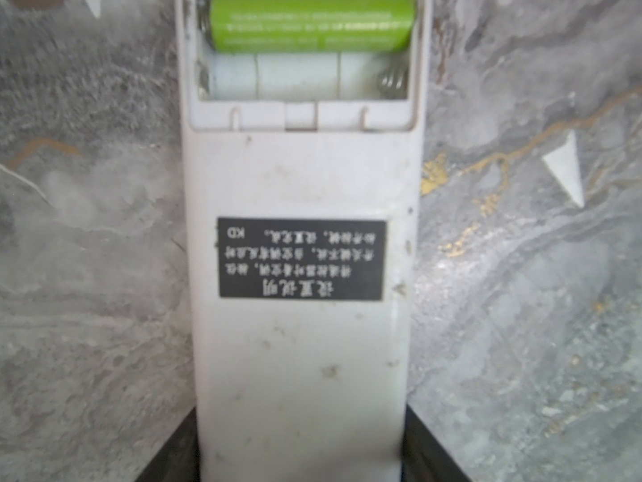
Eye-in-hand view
[INFO] distance camera to pixel x=348, y=231 (centimeters): 6.6
[INFO] pixel x=469, y=141 camera distance (centimeters): 8.5
[INFO] depth at pixel x=345, y=249 (centimeters): 6.7
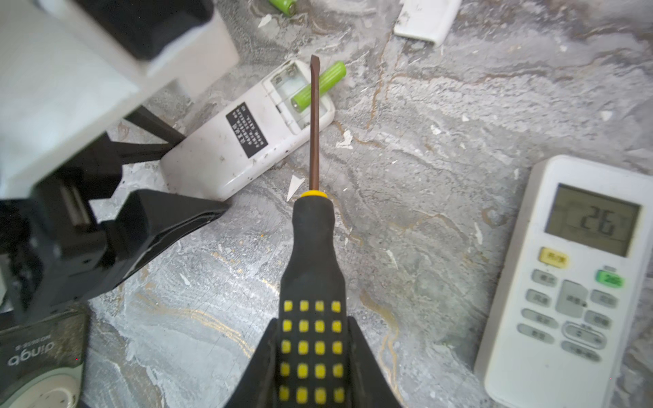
[INFO] distance camera to pixel x=99, y=307 (centimeters): 19.5
[INFO] pixel x=565, y=233 camera distance (centimeters): 12.4
[INFO] depth at pixel x=91, y=243 (centimeters): 8.0
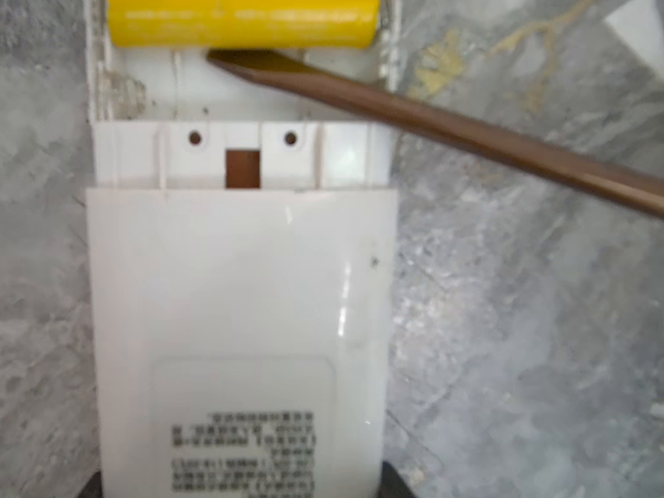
[INFO] distance camera to pixel x=274, y=438 (centimeters): 7.6
[INFO] pixel x=265, y=131 camera distance (centimeters): 7.2
[INFO] depth at pixel x=204, y=4 (centimeters): 6.5
